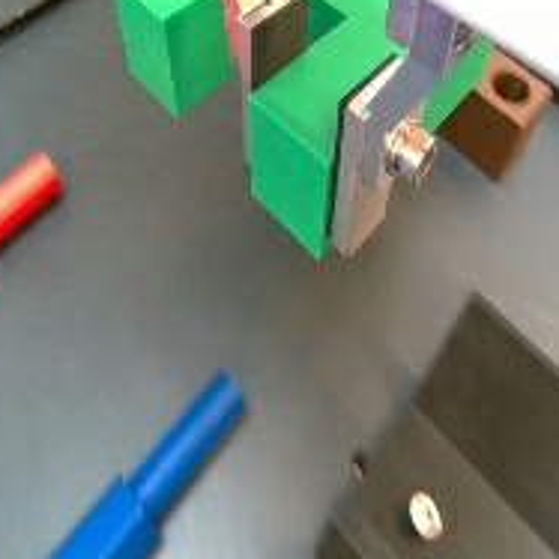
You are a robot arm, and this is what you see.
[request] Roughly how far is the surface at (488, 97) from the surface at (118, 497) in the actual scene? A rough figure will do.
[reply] Around 21 cm, point to point.
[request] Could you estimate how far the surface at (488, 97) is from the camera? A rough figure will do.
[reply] About 22 cm.
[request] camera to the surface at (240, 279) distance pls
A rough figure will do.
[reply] About 21 cm from the camera.
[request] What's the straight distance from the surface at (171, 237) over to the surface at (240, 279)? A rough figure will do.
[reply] roughly 4 cm
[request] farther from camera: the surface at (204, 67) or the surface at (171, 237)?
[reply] The surface at (171, 237), I'd say.
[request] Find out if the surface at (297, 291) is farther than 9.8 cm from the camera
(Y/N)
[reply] Y
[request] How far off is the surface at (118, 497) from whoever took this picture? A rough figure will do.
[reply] 15 cm, roughly.
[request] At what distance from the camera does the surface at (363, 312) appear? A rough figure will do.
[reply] Close to 21 cm.
